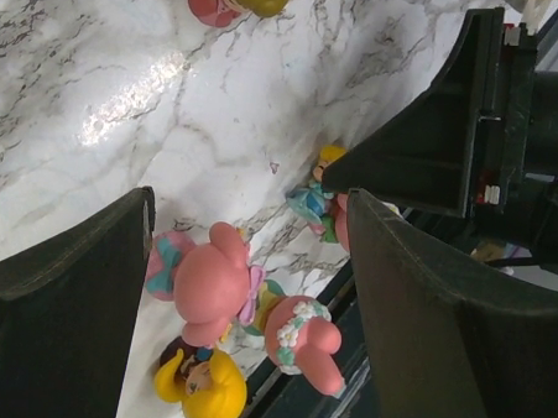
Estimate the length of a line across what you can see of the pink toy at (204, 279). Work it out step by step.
Actual span ≈ 4.4 cm
Opposite edges: (169, 300), (248, 254)
Span in pixels = sqrt((248 - 169)^2 + (300 - 254)^2) = 91 px
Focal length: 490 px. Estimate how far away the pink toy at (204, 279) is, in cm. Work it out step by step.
Depth = focal length * actual span / span in pixels = 490 * 4.4 / 91 = 23.7 cm
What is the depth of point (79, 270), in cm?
9.3
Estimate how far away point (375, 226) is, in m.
0.110
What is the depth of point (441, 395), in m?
0.068
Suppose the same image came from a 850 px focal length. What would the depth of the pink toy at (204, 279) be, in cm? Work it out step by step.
Depth = focal length * actual span / span in pixels = 850 * 4.4 / 91 = 41.1 cm
